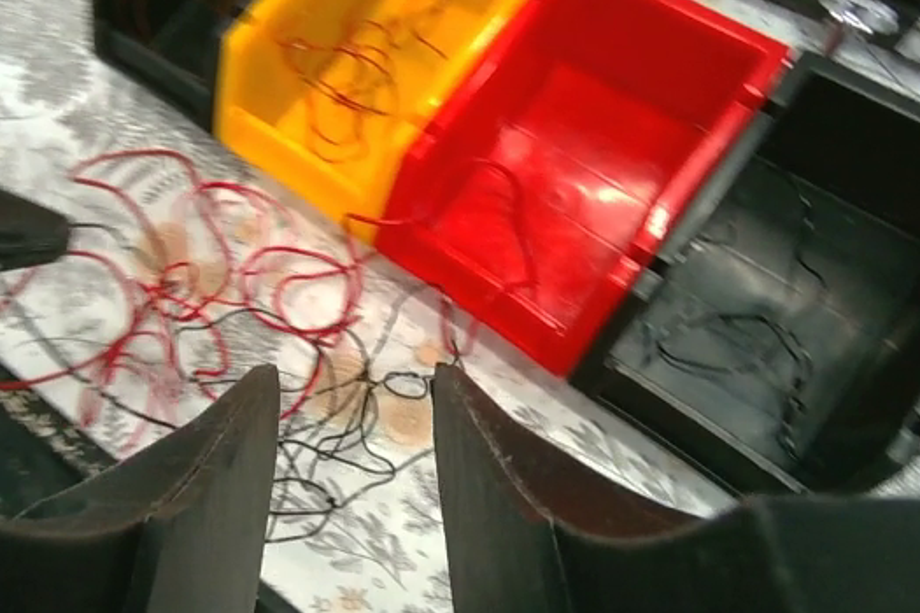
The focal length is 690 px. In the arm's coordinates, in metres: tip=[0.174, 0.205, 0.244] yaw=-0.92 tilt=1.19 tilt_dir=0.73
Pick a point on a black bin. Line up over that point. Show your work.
Black bin: pixel (764, 345)
Where the gripper would land: (454, 456)
Error right in the image ≈ 0.158 m
Error up in the image ≈ 0.051 m
Image right, in the arm's axes = (cos(yaw), sin(yaw)) = (cos(-0.92), sin(-0.92)) = (0.606, -0.796)
Image up, in the arm's axes = (-sin(yaw), cos(yaw)) = (0.796, 0.606)
Move = error right × image right + error up × image up = 0.158 × (0.606, -0.796) + 0.051 × (0.796, 0.606) = (0.136, -0.095) m
New position = tip + move = (0.174, 0.205) + (0.136, -0.095) = (0.310, 0.110) m
Length of the move = √(0.136² + (-0.095)²) = 0.166 m
Already lined up (within 0.02 m)? 0.166 ≥ 0.02, so no
